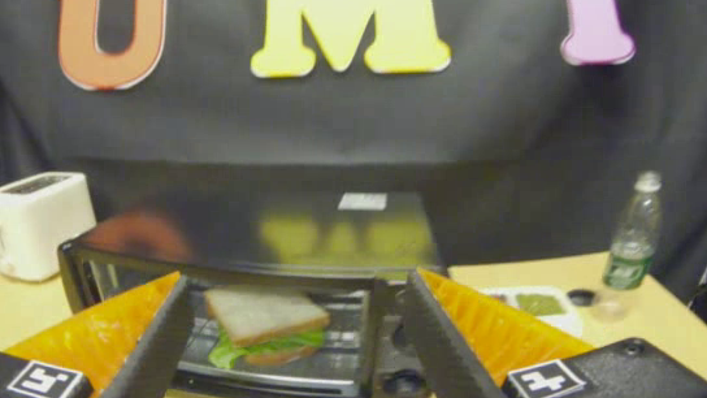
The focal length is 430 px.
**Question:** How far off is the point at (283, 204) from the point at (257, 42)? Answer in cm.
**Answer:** 40.8 cm.

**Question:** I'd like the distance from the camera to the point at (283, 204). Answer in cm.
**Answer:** 46.5 cm.

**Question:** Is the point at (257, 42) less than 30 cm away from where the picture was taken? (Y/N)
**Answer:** N.

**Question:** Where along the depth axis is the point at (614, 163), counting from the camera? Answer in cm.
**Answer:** 77.4 cm.

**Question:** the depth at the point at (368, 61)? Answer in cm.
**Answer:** 71.1 cm.

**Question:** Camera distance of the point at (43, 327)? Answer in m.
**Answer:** 0.425 m.

